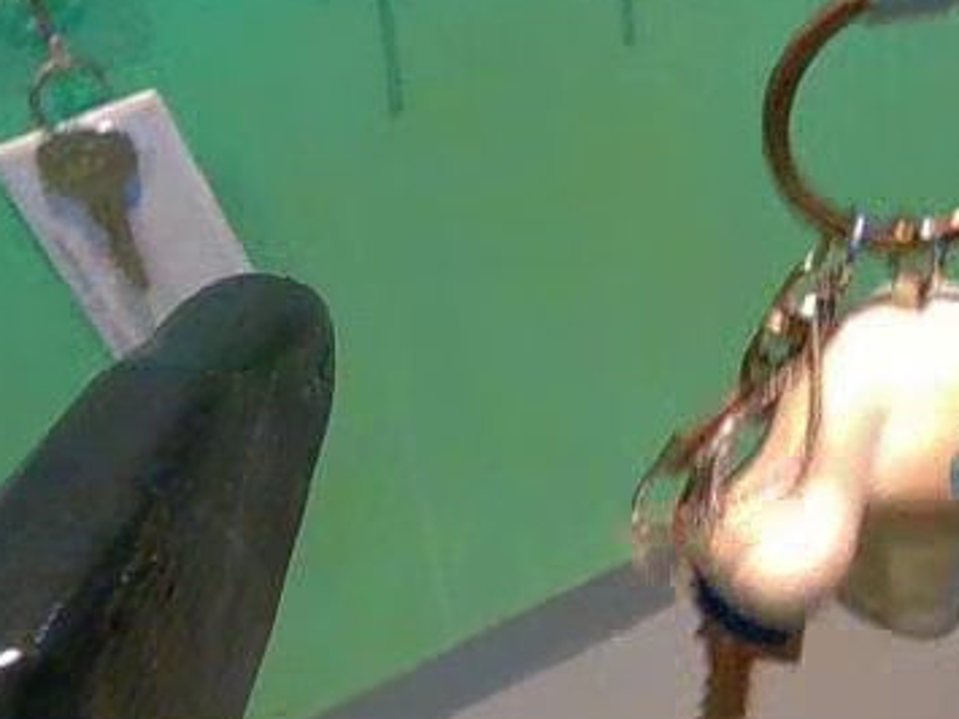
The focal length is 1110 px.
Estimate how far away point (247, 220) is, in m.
0.348
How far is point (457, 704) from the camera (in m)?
0.495
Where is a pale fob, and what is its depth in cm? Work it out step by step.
Position in the image: (849, 509)
Edges: (819, 606), (881, 296)
Size in the image = sqrt((881 - 819)^2 + (606 - 296)^2) = 316 px
True size: about 3.1 cm
Distance = focal length * true size / size in the image = 1110 * 3.1 / 316 = 10.9 cm
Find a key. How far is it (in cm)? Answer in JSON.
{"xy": [87, 166], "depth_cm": 30.9}
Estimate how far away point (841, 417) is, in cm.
10.5
